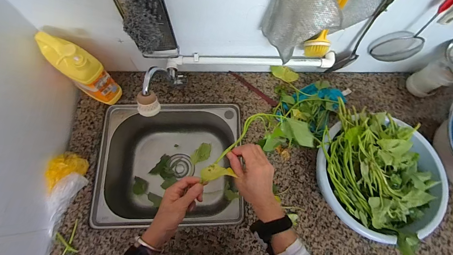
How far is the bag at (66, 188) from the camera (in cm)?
59.1
